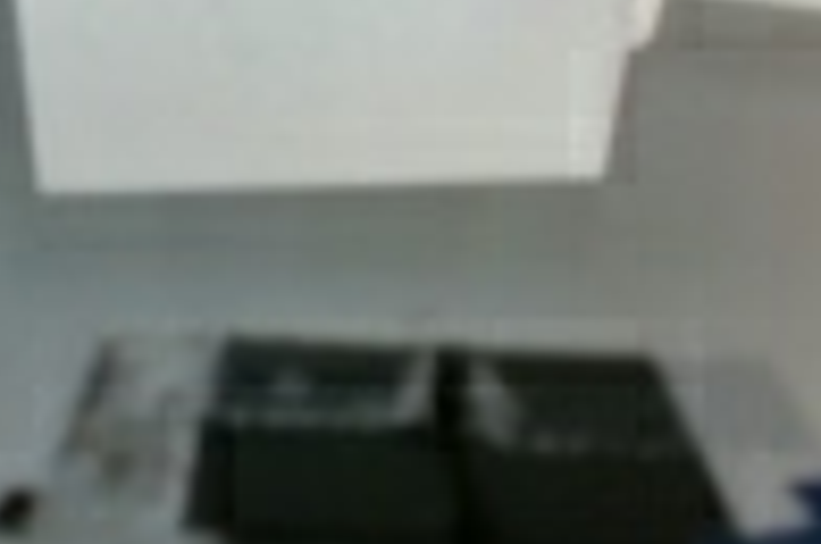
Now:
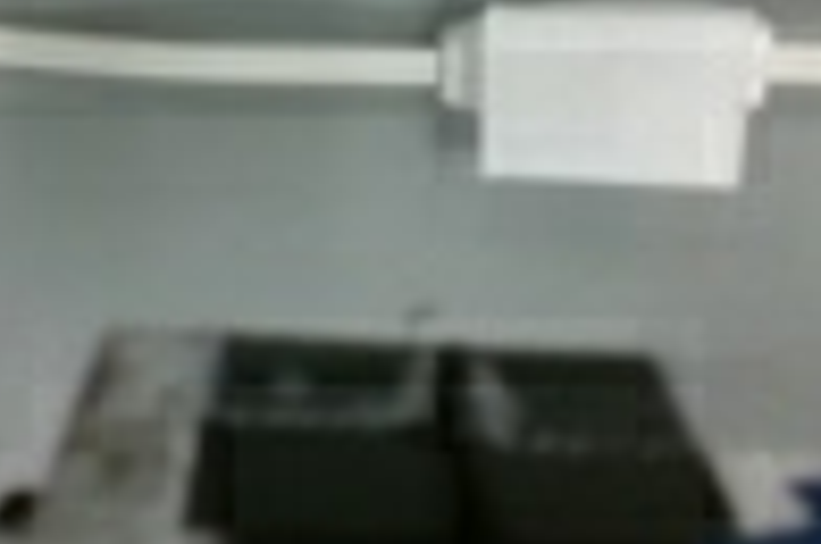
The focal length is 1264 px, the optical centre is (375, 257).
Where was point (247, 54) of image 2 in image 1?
out of view
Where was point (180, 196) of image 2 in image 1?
out of view
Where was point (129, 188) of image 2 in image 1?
out of view
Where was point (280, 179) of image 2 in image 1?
out of view
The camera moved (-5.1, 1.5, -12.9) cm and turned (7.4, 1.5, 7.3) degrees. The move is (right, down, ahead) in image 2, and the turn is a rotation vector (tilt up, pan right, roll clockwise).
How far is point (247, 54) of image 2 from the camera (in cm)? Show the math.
Match in image 1: out of view, so can't triangulate
Estimated depth ≈ 23.5 cm
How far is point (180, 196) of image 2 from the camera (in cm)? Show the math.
Match in image 1: out of view, so can't triangulate
Estimated depth ≈ 24.9 cm
